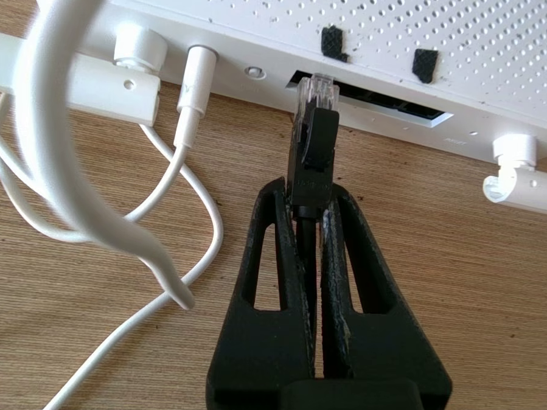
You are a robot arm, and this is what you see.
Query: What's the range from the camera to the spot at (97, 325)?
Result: about 11.7 centimetres
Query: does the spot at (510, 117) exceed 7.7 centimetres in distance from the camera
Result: yes
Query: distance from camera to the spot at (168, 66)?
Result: about 12.9 centimetres
